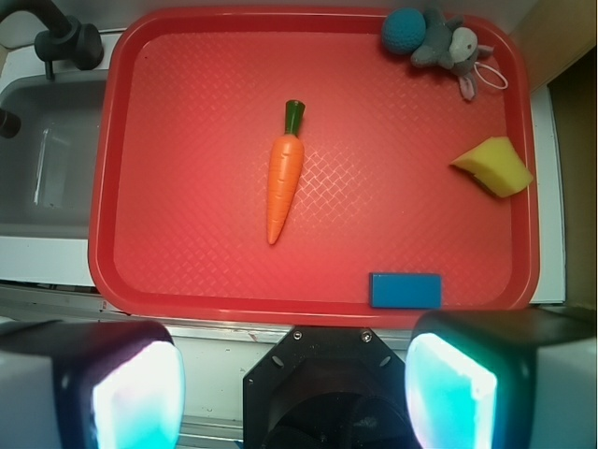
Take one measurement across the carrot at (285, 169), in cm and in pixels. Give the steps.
Real size ≈ 13.5 cm
Opposite edges: (275, 242), (295, 100)
Size in pixels = sqrt((295 - 275)^2 + (242 - 100)^2) = 143 px
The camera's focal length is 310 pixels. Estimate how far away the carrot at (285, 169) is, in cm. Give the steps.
Distance = focal length * real size / size in pixels = 310 * 13.5 / 143 = 29.3 cm
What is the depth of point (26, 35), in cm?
31.9
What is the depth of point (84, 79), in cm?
31.7
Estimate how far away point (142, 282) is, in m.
0.295
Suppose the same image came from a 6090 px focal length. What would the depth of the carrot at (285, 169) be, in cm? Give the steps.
Distance = focal length * real size / size in pixels = 6090 * 13.5 / 143 = 574.9 cm
